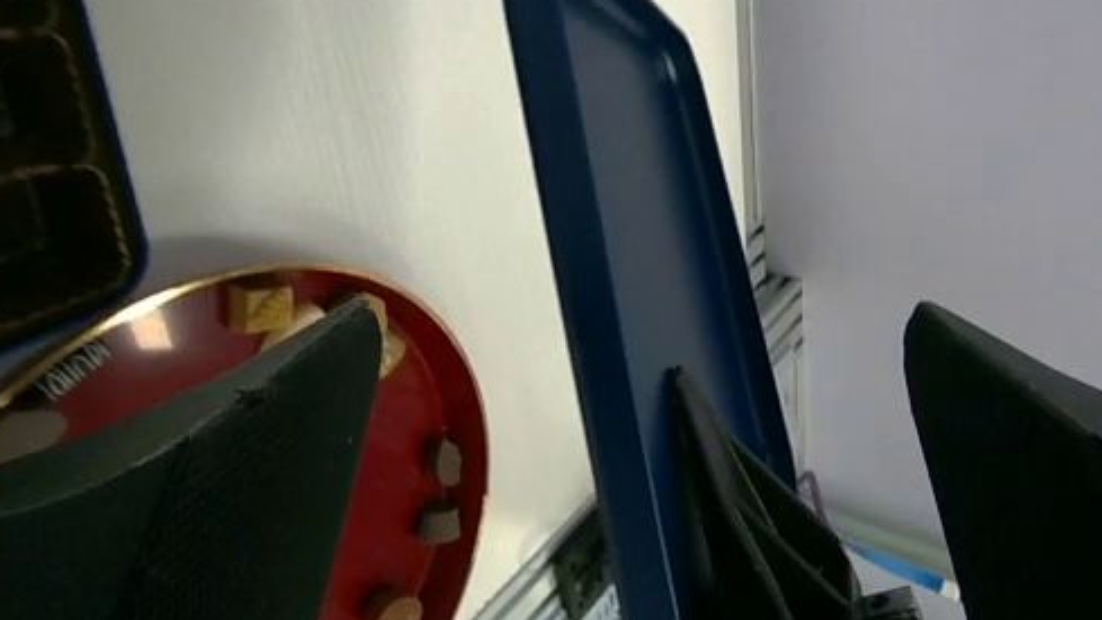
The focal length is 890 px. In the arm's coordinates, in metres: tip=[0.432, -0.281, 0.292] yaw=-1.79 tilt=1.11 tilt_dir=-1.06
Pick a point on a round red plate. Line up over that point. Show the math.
Round red plate: at (170, 341)
Spot straight below the gripper: (16, 168)
Offset right in the image ≈ 0.059 m
Offset up in the image ≈ -0.085 m
Image right, in the arm's axes = (cos(yaw), sin(yaw)) = (cos(-1.79), sin(-1.79)) = (-0.217, -0.976)
Image up, in the arm's axes = (-sin(yaw), cos(yaw)) = (0.976, -0.217)
Move = offset right * image right + offset up * image up = 0.059 * (-0.217, -0.976) + (-0.085) * (0.976, -0.217) = (-0.096, -0.039) m
New position = tip + move = (0.432, -0.281) + (-0.096, -0.039) = (0.336, -0.320) m
Distance to move = sqrt((-0.096)^2 + (-0.039)^2) = 0.104 m
Already lined up (within 0.02 m)? 0.104 >= 0.02, so no
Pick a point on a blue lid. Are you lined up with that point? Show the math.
Blue lid: at (650, 267)
Spot straight below the gripper: (16, 168)
Offset right in the image ≈ 0.092 m
Offset up in the image ≈ -0.026 m
Image right, in the arm's axes = (cos(yaw), sin(yaw)) = (cos(-1.79), sin(-1.79)) = (-0.217, -0.976)
Image up, in the arm's axes = (-sin(yaw), cos(yaw)) = (0.976, -0.217)
Move = offset right * image right + offset up * image up = 0.092 * (-0.217, -0.976) + (-0.026) * (0.976, -0.217) = (-0.045, -0.084) m
New position = tip + move = (0.432, -0.281) + (-0.045, -0.084) = (0.387, -0.365) m
Distance to move = sqrt((-0.045)^2 + (-0.084)^2) = 0.095 m
Lined up (within 0.02 m)? 0.095 >= 0.02, so no
